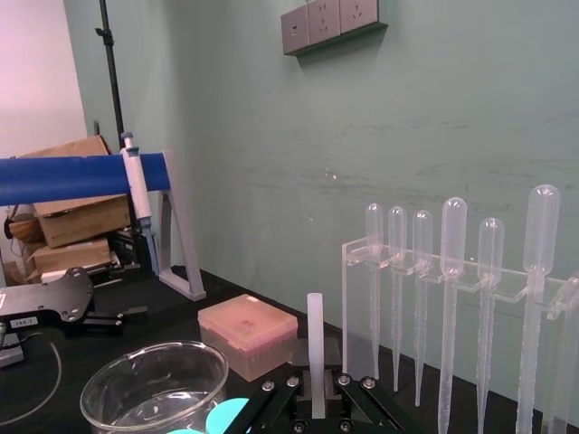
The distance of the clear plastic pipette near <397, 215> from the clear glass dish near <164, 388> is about 22.9 centimeters.
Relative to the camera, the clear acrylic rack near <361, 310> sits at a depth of 30.9 centimeters.
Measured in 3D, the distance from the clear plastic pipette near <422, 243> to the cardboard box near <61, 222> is 179.9 centimeters.
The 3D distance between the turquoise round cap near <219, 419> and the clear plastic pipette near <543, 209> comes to 21.4 centimeters.
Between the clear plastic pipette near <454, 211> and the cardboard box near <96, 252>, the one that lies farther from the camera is the cardboard box.
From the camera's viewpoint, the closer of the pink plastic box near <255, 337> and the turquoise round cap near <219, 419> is the turquoise round cap.
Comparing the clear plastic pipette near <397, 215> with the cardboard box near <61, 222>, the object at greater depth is the cardboard box.
